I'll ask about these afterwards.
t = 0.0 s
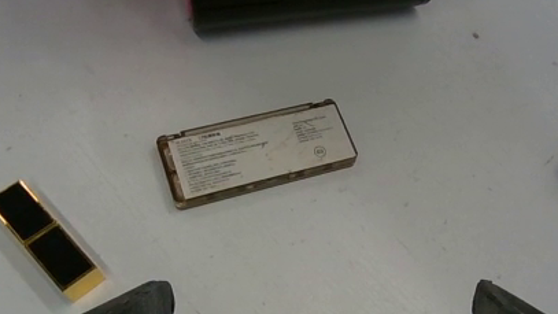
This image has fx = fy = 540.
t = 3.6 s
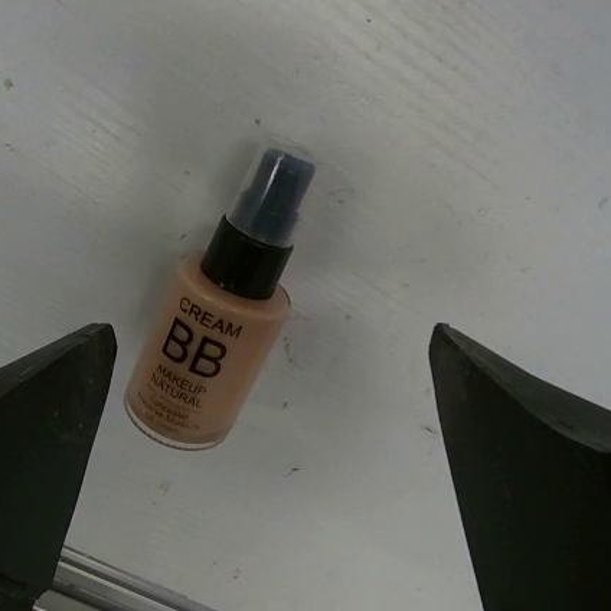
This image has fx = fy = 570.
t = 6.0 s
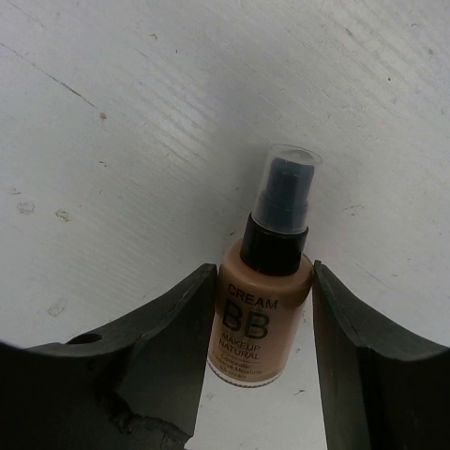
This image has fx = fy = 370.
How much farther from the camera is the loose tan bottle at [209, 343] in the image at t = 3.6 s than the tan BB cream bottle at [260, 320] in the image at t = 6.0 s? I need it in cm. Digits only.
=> 2.4
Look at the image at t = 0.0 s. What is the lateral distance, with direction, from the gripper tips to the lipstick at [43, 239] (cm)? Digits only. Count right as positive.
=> -16.7
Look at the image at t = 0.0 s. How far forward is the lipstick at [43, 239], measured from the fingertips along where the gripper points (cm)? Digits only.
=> 10.9
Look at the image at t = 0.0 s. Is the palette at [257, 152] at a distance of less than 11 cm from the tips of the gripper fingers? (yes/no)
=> No
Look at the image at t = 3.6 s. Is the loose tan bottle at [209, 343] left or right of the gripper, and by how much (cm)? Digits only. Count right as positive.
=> -1.7
